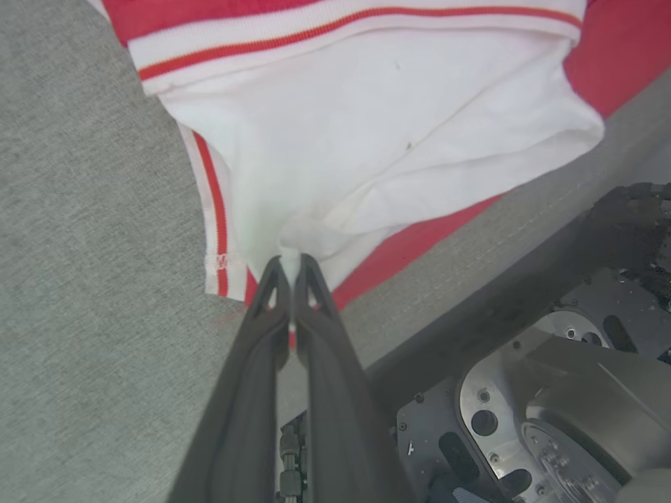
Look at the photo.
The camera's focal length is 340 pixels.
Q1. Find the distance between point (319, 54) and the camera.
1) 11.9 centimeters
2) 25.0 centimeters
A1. 1)

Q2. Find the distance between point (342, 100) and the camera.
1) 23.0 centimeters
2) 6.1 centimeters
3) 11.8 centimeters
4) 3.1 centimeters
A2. 3)

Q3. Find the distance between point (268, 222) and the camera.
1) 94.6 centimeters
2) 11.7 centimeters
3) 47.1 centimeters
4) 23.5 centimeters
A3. 2)

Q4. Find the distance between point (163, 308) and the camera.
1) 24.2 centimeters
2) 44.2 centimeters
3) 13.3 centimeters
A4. 3)

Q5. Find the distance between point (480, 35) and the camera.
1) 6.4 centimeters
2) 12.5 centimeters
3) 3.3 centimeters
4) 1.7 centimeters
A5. 2)

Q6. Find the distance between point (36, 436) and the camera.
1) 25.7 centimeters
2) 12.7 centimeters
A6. 2)

